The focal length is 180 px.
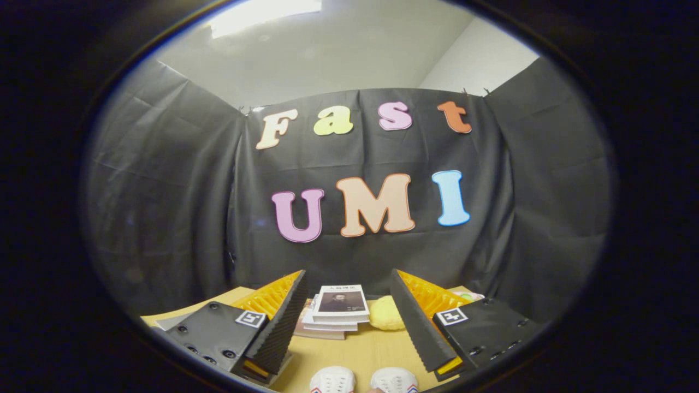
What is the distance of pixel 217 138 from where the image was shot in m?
0.860

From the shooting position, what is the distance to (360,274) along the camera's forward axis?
82.4 centimetres

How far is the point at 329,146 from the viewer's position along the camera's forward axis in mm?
951

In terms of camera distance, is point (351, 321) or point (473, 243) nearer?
point (351, 321)

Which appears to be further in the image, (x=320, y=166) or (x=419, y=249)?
(x=320, y=166)

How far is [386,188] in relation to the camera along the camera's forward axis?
870 mm

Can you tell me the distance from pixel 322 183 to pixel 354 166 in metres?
0.195

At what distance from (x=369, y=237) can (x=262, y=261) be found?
630mm

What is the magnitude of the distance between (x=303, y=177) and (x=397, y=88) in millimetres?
970

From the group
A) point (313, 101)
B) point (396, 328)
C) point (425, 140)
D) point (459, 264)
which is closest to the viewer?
point (396, 328)

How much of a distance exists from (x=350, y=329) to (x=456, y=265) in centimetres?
63.9

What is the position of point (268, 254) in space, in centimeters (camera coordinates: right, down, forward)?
(-47.1, 32.8, 88.6)

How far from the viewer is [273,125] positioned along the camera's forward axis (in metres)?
1.036

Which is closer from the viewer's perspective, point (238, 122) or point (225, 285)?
point (225, 285)

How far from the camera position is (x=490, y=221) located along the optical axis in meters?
0.769

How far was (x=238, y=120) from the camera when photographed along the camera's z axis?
3.386 feet

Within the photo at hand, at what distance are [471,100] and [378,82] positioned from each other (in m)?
1.453

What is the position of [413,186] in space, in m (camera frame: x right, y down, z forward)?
(0.299, -0.095, 0.860)

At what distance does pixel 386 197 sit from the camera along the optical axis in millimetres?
863

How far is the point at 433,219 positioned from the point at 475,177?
0.382m

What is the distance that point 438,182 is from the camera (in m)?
0.843

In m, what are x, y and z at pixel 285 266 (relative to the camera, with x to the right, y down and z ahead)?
(-0.368, 0.389, 0.869)

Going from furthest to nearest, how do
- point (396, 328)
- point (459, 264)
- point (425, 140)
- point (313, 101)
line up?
1. point (313, 101)
2. point (425, 140)
3. point (459, 264)
4. point (396, 328)
